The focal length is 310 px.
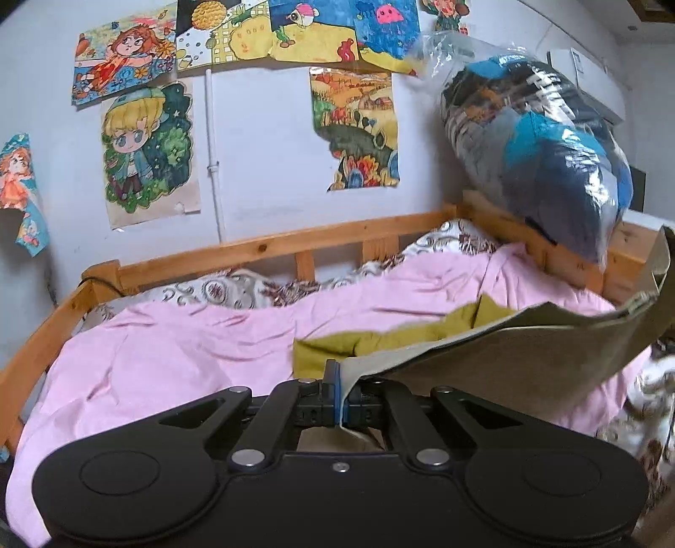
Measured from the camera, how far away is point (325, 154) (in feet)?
2.657

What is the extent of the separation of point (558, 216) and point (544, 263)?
20.1 cm

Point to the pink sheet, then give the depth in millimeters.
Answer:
(177, 354), 440 millimeters

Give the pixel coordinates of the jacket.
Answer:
[527, 358]

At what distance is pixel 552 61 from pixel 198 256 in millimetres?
1773

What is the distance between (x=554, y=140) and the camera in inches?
20.00

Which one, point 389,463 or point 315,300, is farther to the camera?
point 315,300

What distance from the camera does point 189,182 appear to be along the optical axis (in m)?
0.701

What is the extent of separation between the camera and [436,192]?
0.978 metres

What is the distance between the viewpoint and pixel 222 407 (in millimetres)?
82

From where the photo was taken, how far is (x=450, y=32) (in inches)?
26.62

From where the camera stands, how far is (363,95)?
784 mm

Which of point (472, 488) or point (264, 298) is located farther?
point (264, 298)

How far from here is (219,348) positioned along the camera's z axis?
0.534m

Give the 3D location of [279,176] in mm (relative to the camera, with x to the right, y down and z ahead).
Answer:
(-166, -302, 787)

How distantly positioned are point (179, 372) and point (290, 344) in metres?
0.248

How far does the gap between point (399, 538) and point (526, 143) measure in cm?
75.3

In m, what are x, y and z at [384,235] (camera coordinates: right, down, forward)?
(0.121, -0.157, 0.878)

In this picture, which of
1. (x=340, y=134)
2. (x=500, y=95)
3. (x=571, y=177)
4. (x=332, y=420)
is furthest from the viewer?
(x=340, y=134)
